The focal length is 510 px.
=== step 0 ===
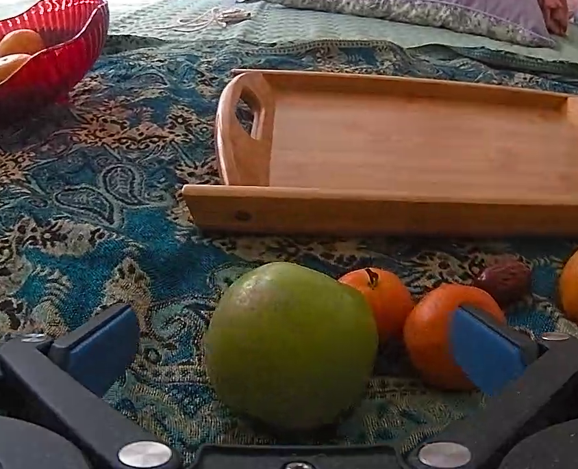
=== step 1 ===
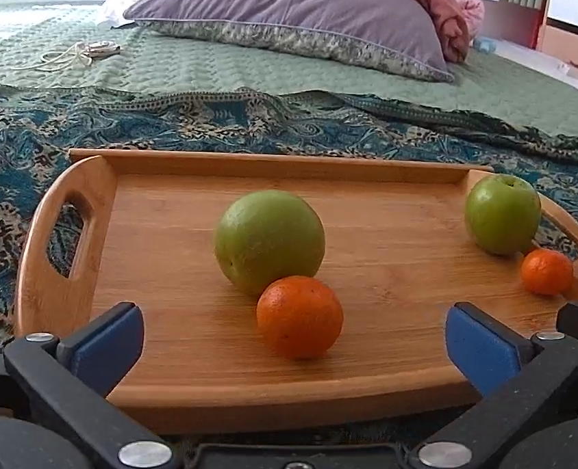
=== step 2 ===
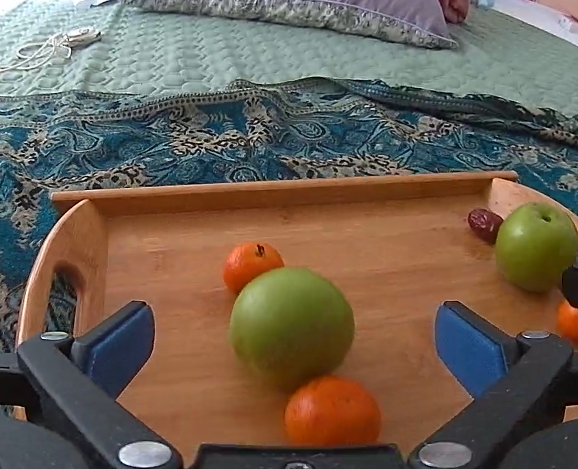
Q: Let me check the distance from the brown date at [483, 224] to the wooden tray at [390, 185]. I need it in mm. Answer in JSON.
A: {"value_mm": 79}
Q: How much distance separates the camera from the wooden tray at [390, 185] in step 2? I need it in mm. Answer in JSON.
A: {"value_mm": 389}
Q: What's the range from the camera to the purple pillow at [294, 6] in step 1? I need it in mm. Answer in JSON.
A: {"value_mm": 936}
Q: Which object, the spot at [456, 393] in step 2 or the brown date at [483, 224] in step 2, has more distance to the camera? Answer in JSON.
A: {"value": "brown date at [483, 224] in step 2"}
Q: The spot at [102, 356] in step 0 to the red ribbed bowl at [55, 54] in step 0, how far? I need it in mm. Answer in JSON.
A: {"value_mm": 349}
